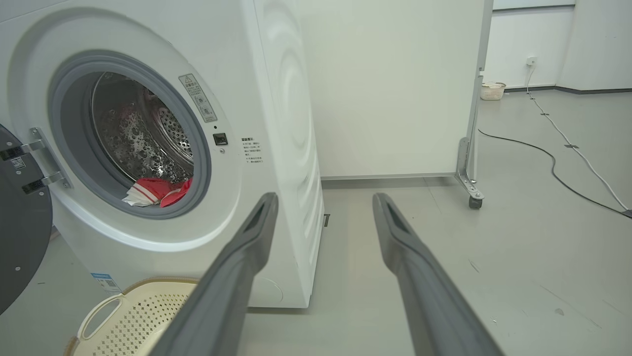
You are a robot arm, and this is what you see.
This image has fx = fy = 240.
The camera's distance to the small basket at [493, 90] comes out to 2.499 metres.
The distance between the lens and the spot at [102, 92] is 0.516 metres.
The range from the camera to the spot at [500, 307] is 0.582 metres.
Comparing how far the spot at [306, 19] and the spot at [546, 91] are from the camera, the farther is the spot at [546, 91].
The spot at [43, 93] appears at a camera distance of 0.425 metres.
